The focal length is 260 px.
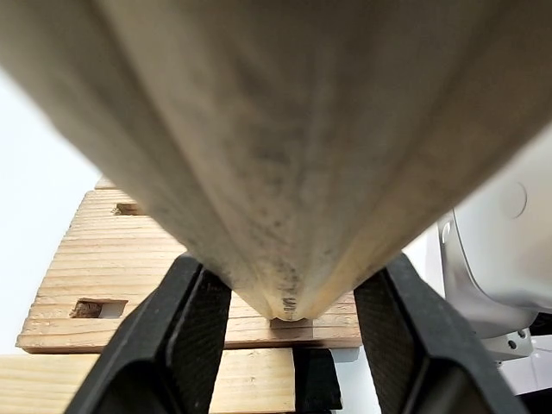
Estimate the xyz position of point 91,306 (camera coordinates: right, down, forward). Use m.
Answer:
(-0.112, 0.049, 0.153)

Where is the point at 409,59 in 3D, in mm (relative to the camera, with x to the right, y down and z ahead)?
(13, -17, 27)

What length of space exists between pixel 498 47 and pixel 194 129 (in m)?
0.035

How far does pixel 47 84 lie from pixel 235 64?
0.88 inches

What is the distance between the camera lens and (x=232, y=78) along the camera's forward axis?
0.028 metres

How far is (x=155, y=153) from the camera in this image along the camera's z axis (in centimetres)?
3.8

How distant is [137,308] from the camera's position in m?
0.060

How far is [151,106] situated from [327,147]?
0.022m

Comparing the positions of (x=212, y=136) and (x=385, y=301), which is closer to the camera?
(x=212, y=136)

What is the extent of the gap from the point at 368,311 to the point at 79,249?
18.1 centimetres

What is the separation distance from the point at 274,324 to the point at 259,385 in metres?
0.034

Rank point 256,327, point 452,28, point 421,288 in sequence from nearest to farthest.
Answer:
point 452,28, point 421,288, point 256,327

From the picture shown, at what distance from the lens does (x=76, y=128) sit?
0.035 metres

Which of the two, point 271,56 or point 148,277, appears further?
point 148,277

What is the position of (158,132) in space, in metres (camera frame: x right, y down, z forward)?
(-0.017, -0.012, 0.035)

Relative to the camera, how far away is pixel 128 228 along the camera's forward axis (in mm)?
175

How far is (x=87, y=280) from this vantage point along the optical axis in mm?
157

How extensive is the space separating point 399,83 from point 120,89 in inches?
1.24

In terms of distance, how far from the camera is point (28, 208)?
25.9 cm

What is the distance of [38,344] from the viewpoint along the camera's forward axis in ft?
0.490

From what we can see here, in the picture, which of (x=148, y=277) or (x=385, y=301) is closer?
(x=385, y=301)

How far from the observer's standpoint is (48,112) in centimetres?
3.3

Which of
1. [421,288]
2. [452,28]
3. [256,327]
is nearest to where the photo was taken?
[452,28]
